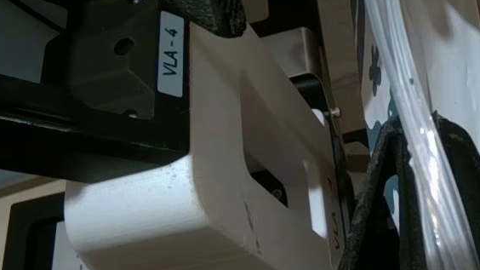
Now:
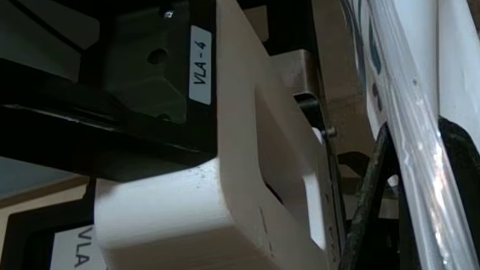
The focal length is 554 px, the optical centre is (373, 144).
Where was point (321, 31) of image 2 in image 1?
[325, 8]
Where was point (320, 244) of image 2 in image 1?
[321, 232]
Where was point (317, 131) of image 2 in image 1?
[318, 112]
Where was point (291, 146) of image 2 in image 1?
[286, 131]
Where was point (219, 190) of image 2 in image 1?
[192, 190]
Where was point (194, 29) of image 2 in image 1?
[164, 15]
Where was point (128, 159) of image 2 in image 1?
[92, 160]
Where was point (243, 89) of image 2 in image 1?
[224, 77]
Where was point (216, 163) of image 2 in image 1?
[188, 161]
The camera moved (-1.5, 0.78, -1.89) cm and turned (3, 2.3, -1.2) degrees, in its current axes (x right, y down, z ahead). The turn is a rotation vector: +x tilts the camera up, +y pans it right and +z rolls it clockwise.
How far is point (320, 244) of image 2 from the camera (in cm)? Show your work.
Match in image 1: (321, 232)
Lens distortion: small
Corrected for the turn = (321, 232) rotated by (-3, -2.3, 1.2) degrees = (296, 261)
Shift in x = 296 - 320 = -24 px
Pixels from centre = 296 - 373 = -77 px
Depth = (focal length * move right - pixels from centre * move ahead) / shift = (554 * (-1.5) - (-77) * (-1.89)) / (-24) = (-831 - 145.53) / (-24) = -976.53 / (-24) = 40.7 cm
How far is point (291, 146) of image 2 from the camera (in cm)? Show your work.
Match in image 1: (286, 131)
Lens distortion: small
Corrected for the turn = (286, 131) rotated by (-3, -2.3, 1.2) degrees = (263, 158)
Shift in x = 263 - 291 = -28 px
Pixels from centre = 263 - 373 = -110 px
Depth = (focal length * move right - pixels from centre * move ahead) / shift = (554 * (-1.5) - (-110) * (-1.89)) / (-28) = (-831 - 207.9) / (-28) = -1038.9 / (-28) = 37.1 cm
